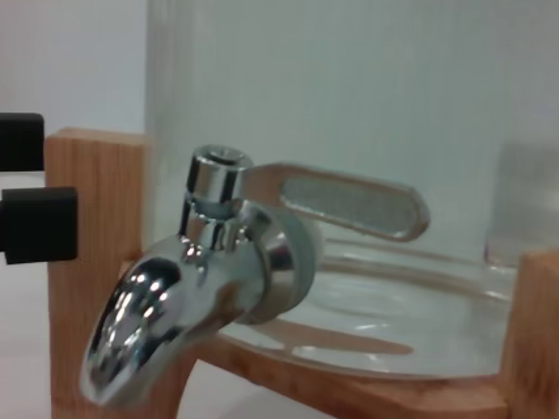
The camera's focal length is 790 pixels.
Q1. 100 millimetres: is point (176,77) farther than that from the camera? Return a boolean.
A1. true

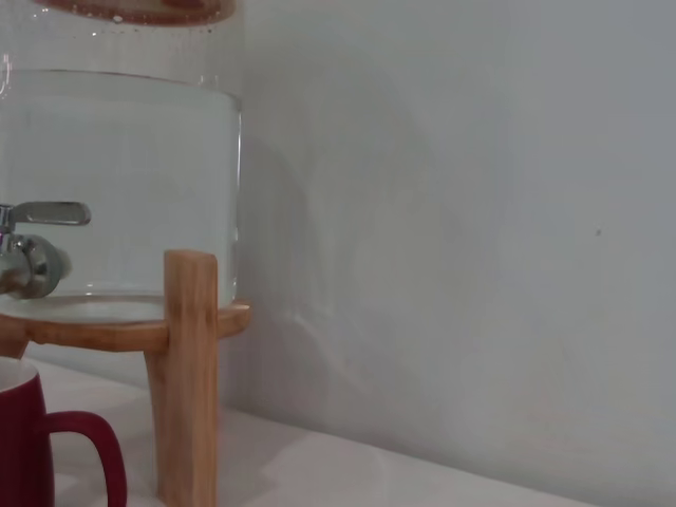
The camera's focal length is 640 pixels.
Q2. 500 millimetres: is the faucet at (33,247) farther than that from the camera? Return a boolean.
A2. false

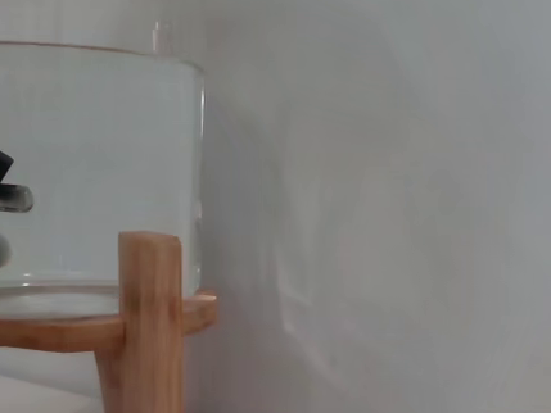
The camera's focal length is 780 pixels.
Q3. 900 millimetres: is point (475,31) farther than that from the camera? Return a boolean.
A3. false

